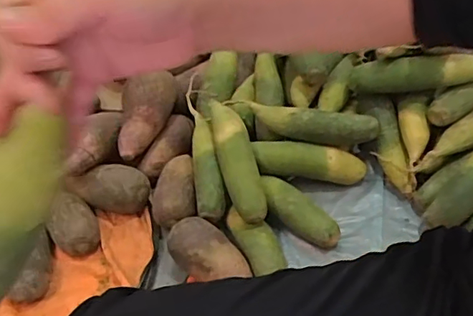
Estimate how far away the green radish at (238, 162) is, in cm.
82.0
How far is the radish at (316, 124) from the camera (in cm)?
86.9
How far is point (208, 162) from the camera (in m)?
0.834
